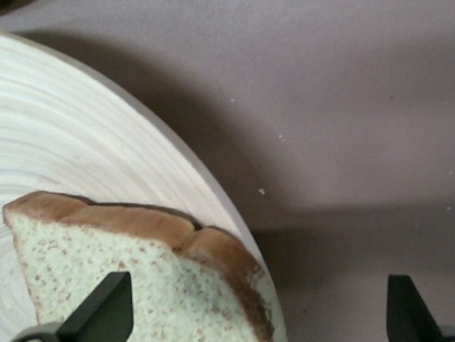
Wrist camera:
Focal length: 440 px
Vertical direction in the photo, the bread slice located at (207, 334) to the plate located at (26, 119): up.
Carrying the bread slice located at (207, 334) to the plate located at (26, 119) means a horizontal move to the left in the frame.
